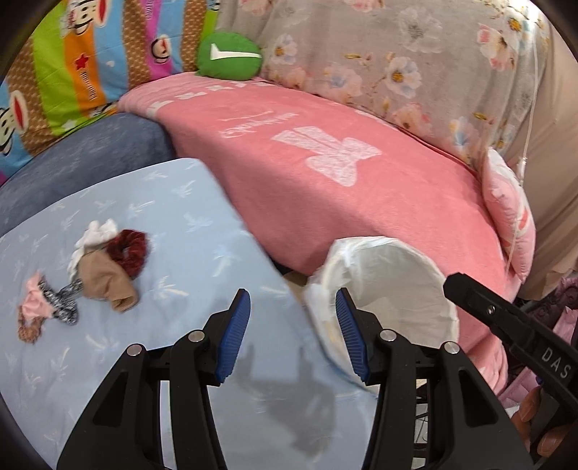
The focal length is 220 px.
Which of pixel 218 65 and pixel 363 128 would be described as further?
pixel 218 65

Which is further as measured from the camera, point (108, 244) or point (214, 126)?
point (214, 126)

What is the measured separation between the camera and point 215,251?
29.9 cm

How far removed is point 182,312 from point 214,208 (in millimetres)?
184

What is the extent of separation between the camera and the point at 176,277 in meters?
0.257

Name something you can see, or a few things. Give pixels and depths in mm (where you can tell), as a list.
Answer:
- scraps (98, 268)
- blue cloth (188, 224): 319 mm
- bin (434, 275): 335 mm

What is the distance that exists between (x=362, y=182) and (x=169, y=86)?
34.96 inches

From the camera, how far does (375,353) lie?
0.230 ft

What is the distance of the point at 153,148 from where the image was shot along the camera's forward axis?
1.879ft

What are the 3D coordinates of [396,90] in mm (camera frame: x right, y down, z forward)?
(418, -594, 695)

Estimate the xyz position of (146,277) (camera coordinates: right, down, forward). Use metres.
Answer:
(-0.196, 0.055, 0.244)

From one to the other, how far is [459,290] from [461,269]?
31.3 cm

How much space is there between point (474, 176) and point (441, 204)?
1.614 feet

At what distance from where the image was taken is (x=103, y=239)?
0.220m

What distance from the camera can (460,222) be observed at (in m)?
0.431

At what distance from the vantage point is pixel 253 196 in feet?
1.586

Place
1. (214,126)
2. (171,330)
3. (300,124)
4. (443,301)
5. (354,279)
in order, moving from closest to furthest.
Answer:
(171,330)
(443,301)
(354,279)
(214,126)
(300,124)

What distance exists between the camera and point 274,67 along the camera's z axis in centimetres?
88.8
